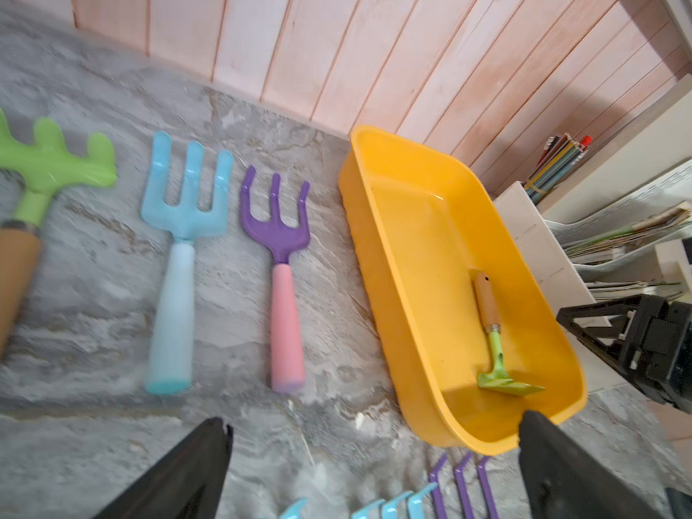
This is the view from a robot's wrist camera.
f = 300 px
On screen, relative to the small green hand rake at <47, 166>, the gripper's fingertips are lower.
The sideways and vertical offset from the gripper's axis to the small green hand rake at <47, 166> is 23.8cm to the left and 4.2cm up.
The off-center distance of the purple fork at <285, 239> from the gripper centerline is 8.8cm to the left.
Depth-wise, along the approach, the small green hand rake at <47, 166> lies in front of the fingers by 16.3cm.
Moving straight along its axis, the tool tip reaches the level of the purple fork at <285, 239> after 21.7cm.
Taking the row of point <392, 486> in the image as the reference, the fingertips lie above it.
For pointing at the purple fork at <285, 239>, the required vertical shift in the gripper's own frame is down.
